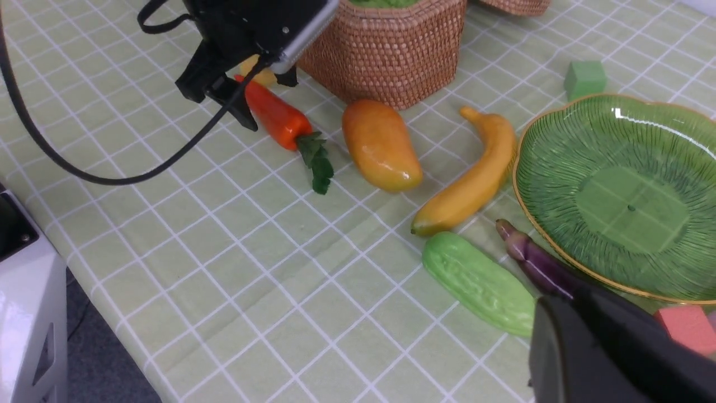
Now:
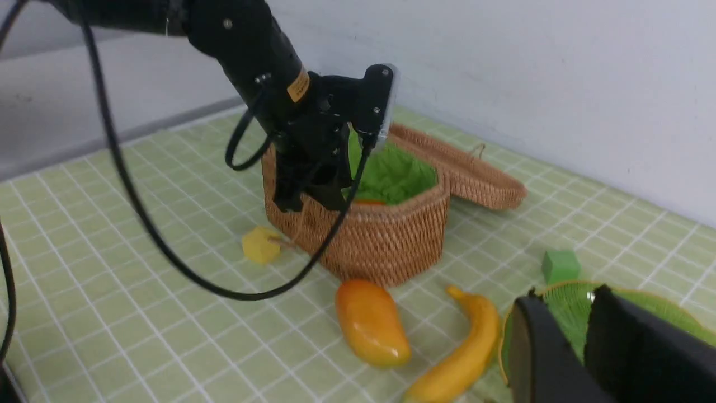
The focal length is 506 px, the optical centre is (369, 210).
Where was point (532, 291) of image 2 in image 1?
[552, 110]
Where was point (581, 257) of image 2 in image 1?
[608, 70]
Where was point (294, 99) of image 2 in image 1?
moved
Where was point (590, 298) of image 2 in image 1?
[615, 112]
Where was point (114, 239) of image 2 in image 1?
[102, 65]
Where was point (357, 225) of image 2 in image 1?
[362, 34]
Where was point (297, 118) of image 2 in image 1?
moved
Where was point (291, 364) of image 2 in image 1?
[301, 190]
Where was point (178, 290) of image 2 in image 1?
[177, 118]
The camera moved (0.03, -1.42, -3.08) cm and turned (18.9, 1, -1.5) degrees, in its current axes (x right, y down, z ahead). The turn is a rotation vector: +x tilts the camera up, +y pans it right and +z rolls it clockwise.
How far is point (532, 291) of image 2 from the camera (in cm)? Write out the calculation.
In image 1: (552, 110)
Lens distortion: small
Without the rotation = (552, 110) rotated by (-18.9, -1, 1.5) degrees = (541, 283)
Parallax in x = 541 - 532 = 9 px, too small to triangulate
Depth ≈ 63.3 cm
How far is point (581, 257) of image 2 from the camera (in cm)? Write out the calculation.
In image 1: (608, 70)
Lens distortion: small
Without the rotation = (608, 70) rotated by (-18.9, -1, 1.5) degrees = (591, 247)
Parallax in x = 591 - 581 = 10 px
Pixels from centre = 591 - 369 = 222 px
Depth = (focal length * move right - pixels from centre * move ahead) / parallax = (506 * 0.03 - 222 * (-3.08)) / 10 = (15.18 - (-683.76)) / 10 = 698.94 / 10 = 69.9 cm
